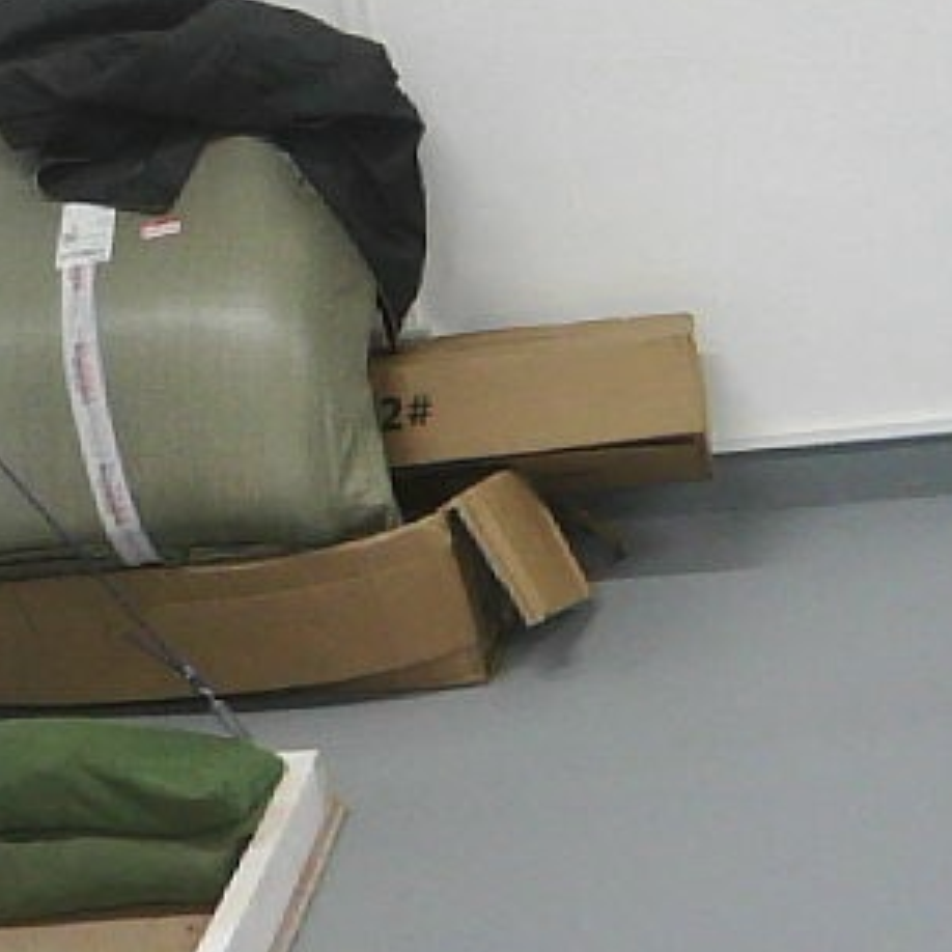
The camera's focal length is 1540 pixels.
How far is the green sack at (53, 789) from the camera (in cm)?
173.2
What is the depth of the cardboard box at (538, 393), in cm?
236.6
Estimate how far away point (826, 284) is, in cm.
240.7
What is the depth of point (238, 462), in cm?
195.9
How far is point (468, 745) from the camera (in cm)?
200.6
